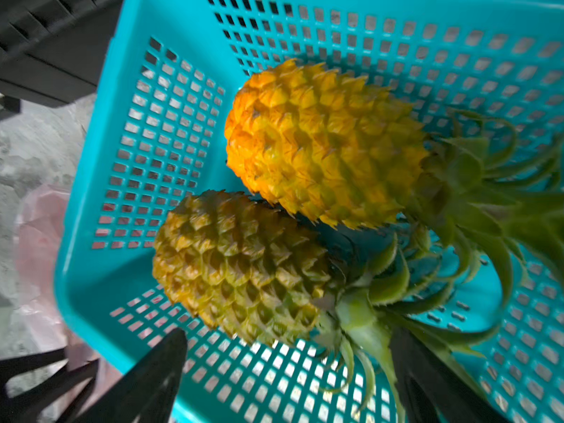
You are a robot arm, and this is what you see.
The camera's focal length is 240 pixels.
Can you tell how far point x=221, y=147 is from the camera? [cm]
Its depth is about 26.5 cm.
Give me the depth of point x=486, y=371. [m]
Estimated at 0.180 m.
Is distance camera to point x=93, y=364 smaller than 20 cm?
no
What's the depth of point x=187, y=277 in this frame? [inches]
Maybe 6.4 in.
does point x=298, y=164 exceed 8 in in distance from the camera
no
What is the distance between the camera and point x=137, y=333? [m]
That's 0.186 m.
